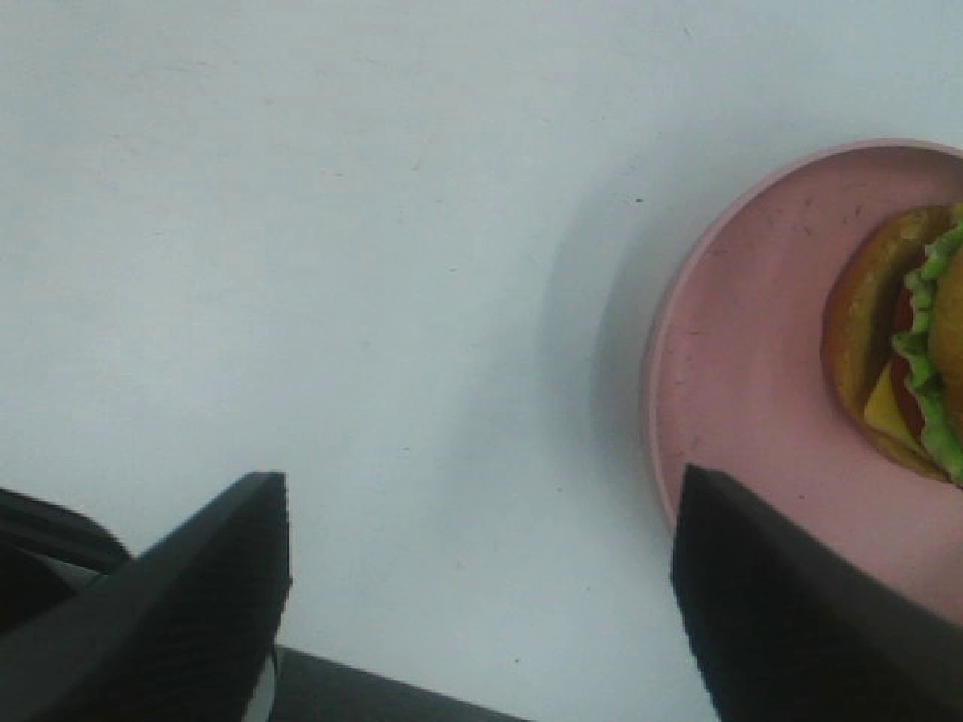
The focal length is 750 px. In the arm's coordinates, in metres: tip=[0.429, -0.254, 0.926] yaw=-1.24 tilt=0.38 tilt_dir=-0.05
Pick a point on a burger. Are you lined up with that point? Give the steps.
Burger: at (903, 363)
Spot straight below the gripper: (405, 406)
Offset right in the image ≈ 0.167 m
Offset up in the image ≈ 0.019 m
Image right, in the arm's axes = (cos(yaw), sin(yaw)) = (cos(-1.24), sin(-1.24)) = (0.325, -0.946)
Image up, in the arm's axes = (-sin(yaw), cos(yaw)) = (0.946, 0.325)
Move = offset right × image right + offset up × image up = 0.167 × (0.325, -0.946) + 0.019 × (0.946, 0.325) = (0.072, -0.152) m
New position = tip + move = (0.429, -0.254) + (0.072, -0.152) = (0.501, -0.406) m
Distance to move = √(0.072² + (-0.152)²) = 0.168 m
Lined up (within 0.02 m)? 0.168 ≥ 0.02, so no
